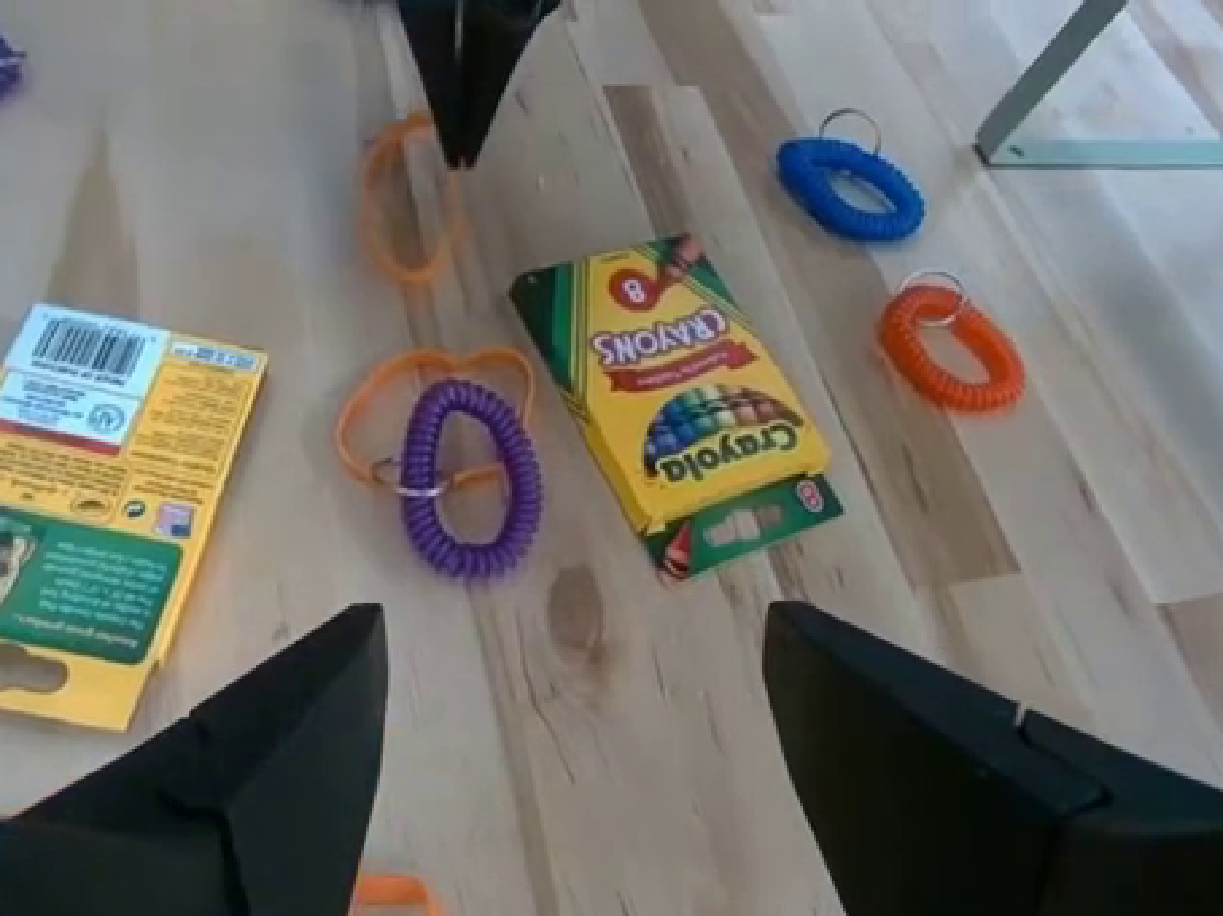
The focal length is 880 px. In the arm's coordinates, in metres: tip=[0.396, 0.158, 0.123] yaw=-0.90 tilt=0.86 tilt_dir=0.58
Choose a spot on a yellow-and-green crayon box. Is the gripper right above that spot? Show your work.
Yellow-and-green crayon box: at (682, 400)
Where the gripper would land: (498, 791)
Error right in the image: about 0.056 m
Error up in the image: about 0.120 m
Image right, in the arm's axes = (cos(yaw), sin(yaw)) = (cos(-0.90), sin(-0.90)) = (0.622, -0.783)
Image up, in the arm's axes = (-sin(yaw), cos(yaw)) = (0.783, 0.622)
Move = error right * image right + error up * image up = 0.056 * (0.622, -0.783) + 0.120 * (0.783, 0.622) = (0.129, 0.031) m
New position = tip + move = (0.396, 0.158) + (0.129, 0.031) = (0.525, 0.189) m
Distance to move = sqrt(0.129^2 + 0.031^2) = 0.133 m
Lined up (within 0.02 m)? 0.133 >= 0.02, so no
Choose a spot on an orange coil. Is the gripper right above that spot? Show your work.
Orange coil: at (928, 305)
Where the gripper would land: (498, 791)
Error right in the image: about 0.158 m
Error up in the image: about 0.176 m
Image right, in the arm's axes = (cos(yaw), sin(yaw)) = (cos(-0.90), sin(-0.90)) = (0.622, -0.783)
Image up, in the arm's axes = (-sin(yaw), cos(yaw)) = (0.783, 0.622)
Move = error right * image right + error up * image up = 0.158 * (0.622, -0.783) + 0.176 * (0.783, 0.622) = (0.236, -0.014) m
New position = tip + move = (0.396, 0.158) + (0.236, -0.014) = (0.632, 0.144) m
Distance to move = sqrt(0.236^2 + (-0.014)^2) = 0.236 m
Lined up (within 0.02 m)? 0.236 >= 0.02, so no
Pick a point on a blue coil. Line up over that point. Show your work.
Blue coil: at (812, 160)
Where the gripper would land: (498, 791)
Error right in the image: about 0.122 m
Error up in the image: about 0.244 m
Image right, in the arm's axes = (cos(yaw), sin(yaw)) = (cos(-0.90), sin(-0.90)) = (0.622, -0.783)
Image up, in the arm's axes = (-sin(yaw), cos(yaw)) = (0.783, 0.622)
Move = error right * image right + error up * image up = 0.122 * (0.622, -0.783) + 0.244 * (0.783, 0.622) = (0.267, 0.056) m
New position = tip + move = (0.396, 0.158) + (0.267, 0.056) = (0.663, 0.214) m
Distance to move = sqrt(0.267^2 + 0.056^2) = 0.273 m
Lined up before moving (within 0.02 m)? 0.273 >= 0.02, so no
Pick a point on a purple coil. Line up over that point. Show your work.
Purple coil: at (472, 561)
Where the gripper would land: (498, 791)
Error right in the image: about -0.009 m
Error up in the image: about 0.061 m
Image right, in the arm's axes = (cos(yaw), sin(yaw)) = (cos(-0.90), sin(-0.90)) = (0.622, -0.783)
Image up, in the arm's axes = (-sin(yaw), cos(yaw)) = (0.783, 0.622)
Move = error right * image right + error up * image up = -0.009 * (0.622, -0.783) + 0.061 * (0.783, 0.622) = (0.042, 0.045) m
New position = tip + move = (0.396, 0.158) + (0.042, 0.045) = (0.438, 0.203) m
Distance to move = sqrt(0.042^2 + 0.045^2) = 0.062 m
Lined up before moving (within 0.02 m)? 0.062 >= 0.02, so no
